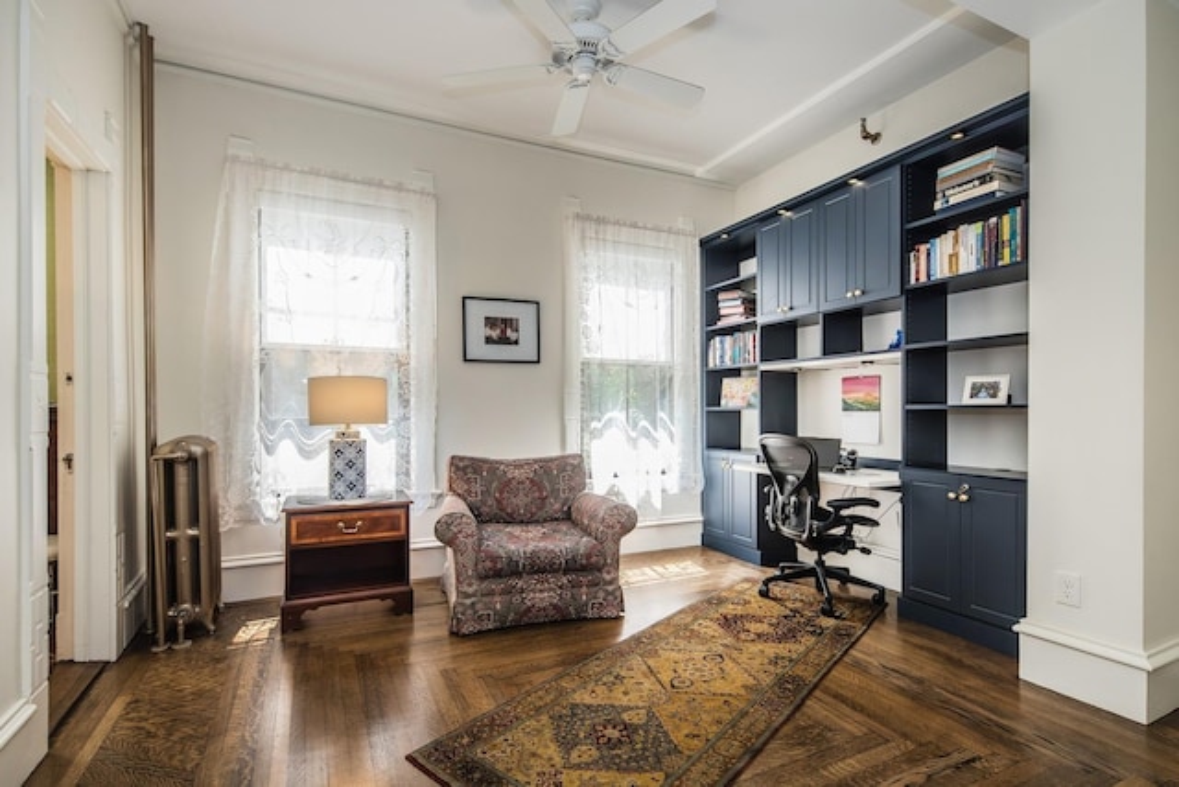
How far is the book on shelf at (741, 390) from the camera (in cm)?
466.8
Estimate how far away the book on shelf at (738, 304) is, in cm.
468.6
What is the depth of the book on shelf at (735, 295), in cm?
471.3
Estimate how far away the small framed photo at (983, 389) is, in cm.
310.4
